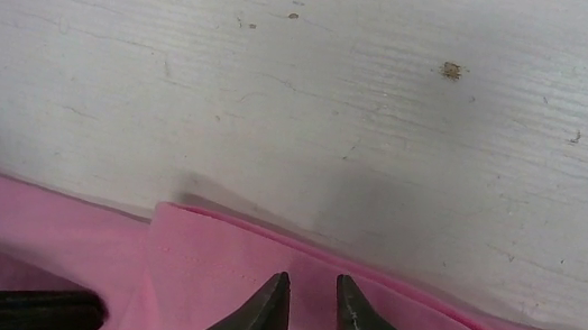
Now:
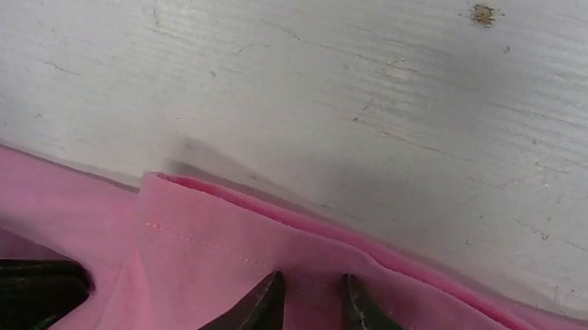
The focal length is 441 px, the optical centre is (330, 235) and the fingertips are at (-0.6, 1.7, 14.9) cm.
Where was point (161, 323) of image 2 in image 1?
out of view
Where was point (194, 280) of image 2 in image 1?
[200, 299]
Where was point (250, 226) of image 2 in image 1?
[251, 246]
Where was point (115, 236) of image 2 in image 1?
[127, 262]
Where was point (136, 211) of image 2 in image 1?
[148, 237]
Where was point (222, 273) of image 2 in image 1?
[225, 291]
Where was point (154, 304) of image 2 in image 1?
[163, 324]
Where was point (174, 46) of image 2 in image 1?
[183, 94]
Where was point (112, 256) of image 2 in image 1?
[125, 282]
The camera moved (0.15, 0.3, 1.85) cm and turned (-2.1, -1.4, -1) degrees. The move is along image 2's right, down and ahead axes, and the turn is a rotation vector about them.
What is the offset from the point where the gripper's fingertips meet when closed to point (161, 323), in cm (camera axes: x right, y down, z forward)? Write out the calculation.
Match in image 1: out of view, so can't triangulate
Depth by eye ≈ 17.0 cm
Right of the camera = (x - centre x) × depth / focal length = (161 - 330) × 17.0 / 441 = -6.5 cm
Down from the camera = (y - centre y) × depth / focal length = (323 - 235) × 17.0 / 441 = 3.4 cm
From the fingertips = (right, down, depth) - fingertips = (-6.5, 3.4, 17.0) - (-0.6, 1.7, 14.9) = (-5.9, 1.7, 2.1) cm
Would the fingertips close on that exact spot? no
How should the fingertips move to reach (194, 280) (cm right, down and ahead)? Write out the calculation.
Match in image 1: (200, 299)
Lens distortion: small
With the camera's turn undone = (200, 299) rotated by (2.1, 1.4, 1) degrees = (211, 280)
Shift in x = 211 - 194 = 17 px
Pixels from centre = 211 - 330 = -119 px
Depth = (focal length × move right - pixels from centre × move ahead) / shift = (441 × 0.15 - (-119) × 1.85) / 17 = (66.15 - (-220.15)) / 17 = 286.3 / 17 = 16.8 cm
Right of the camera = (x - centre x) × depth / focal length = (194 - 330) × 16.8 / 441 = -5.2 cm
Down from the camera = (y - centre y) × depth / focal length = (280 - 235) × 16.8 / 441 = 1.7 cm
From the fingertips = (right, down, depth) - fingertips = (-5.2, 1.7, 16.8) - (-0.6, 1.7, 14.9) = (-4.6, 0.0, 1.9) cm
Would the fingertips close on that exact spot? maybe
